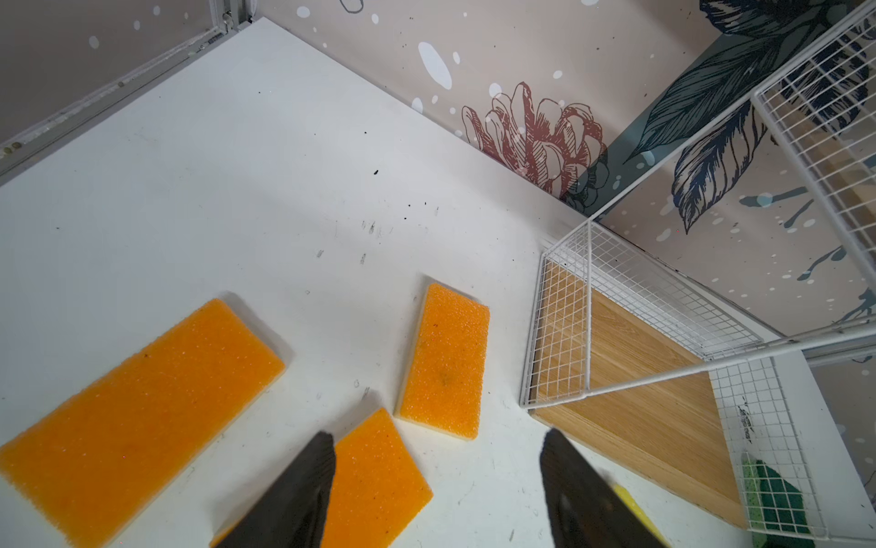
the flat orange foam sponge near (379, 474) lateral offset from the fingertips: left by 0.04 m
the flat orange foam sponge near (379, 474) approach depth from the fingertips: 0.07 m
